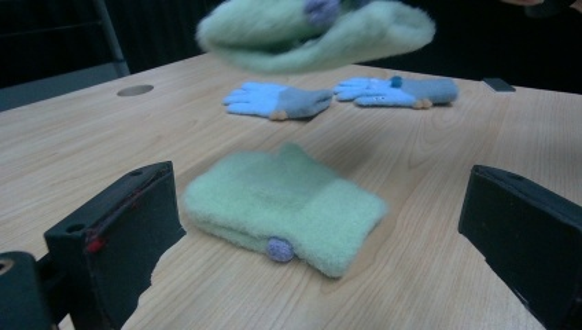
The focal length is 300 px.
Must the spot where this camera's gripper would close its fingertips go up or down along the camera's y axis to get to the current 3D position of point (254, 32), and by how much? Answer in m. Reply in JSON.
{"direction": "up", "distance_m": 0.067}

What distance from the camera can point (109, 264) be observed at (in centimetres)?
6.2

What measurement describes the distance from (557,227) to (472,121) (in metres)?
0.266

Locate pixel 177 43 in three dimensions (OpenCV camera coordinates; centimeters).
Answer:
(-68.9, -74.6, 182.2)

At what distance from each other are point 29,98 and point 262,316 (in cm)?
172.4

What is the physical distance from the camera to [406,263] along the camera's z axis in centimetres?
15.4

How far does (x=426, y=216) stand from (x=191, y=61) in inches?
19.99

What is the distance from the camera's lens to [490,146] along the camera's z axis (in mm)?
250

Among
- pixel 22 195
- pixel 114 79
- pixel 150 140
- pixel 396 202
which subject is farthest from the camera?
pixel 114 79

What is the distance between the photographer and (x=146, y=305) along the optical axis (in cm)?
14.1

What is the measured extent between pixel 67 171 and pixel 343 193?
0.231 metres

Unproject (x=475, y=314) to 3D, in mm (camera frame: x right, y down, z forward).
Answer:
(82, 66, 130)

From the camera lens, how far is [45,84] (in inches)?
54.20

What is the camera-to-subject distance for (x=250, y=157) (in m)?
0.200

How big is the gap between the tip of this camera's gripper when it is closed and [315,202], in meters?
0.058

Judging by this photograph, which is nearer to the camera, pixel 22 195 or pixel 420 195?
pixel 420 195

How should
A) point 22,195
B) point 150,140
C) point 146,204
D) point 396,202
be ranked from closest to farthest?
point 146,204
point 396,202
point 22,195
point 150,140

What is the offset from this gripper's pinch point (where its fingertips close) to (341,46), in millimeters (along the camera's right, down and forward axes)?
(12, -59, 18)

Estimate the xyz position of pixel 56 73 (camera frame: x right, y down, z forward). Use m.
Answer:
(-1.112, -0.435, 1.408)

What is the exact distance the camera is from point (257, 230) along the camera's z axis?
159mm

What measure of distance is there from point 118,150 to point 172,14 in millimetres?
1789

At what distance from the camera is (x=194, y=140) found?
282 mm

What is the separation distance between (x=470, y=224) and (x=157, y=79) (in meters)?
0.482

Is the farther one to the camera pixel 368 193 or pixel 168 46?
pixel 168 46

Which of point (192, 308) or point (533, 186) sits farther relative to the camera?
point (192, 308)

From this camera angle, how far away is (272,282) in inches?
5.85

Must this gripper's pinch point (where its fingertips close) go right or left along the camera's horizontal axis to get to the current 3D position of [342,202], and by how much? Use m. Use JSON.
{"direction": "right", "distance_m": 0.019}
